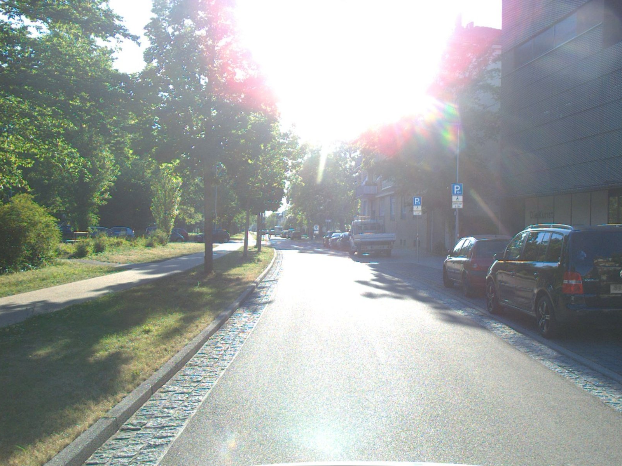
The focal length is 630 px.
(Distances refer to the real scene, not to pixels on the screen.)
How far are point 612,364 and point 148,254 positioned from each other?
26.3m

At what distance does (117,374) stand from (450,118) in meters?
31.4

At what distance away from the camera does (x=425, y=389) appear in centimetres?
679

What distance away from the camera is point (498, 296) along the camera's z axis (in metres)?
12.0

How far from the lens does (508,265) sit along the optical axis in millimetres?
11398

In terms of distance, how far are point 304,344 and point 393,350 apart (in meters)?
1.33

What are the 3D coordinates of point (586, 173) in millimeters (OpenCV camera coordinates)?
(11967, -2483, 26781)

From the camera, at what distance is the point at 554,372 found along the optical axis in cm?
765

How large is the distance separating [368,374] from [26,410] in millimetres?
3618

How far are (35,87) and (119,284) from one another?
5.65 meters

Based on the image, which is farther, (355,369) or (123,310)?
(123,310)

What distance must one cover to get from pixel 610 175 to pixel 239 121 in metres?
15.6

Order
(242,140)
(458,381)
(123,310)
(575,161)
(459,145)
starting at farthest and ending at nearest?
(459,145) > (575,161) > (242,140) > (123,310) > (458,381)

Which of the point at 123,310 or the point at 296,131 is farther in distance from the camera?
the point at 296,131

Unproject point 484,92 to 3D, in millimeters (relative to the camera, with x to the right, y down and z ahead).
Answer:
(12169, -9371, 43315)

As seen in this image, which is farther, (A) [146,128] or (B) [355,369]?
(A) [146,128]

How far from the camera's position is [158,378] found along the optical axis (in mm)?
7206

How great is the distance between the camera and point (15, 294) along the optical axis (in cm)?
1567

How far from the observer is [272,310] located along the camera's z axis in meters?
12.9

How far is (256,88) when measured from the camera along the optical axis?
1713cm

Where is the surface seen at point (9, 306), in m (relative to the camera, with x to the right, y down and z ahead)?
(-6.55, 1.53, 13.96)

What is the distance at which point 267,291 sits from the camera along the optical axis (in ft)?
55.0

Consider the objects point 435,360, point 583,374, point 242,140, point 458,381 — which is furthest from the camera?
point 242,140
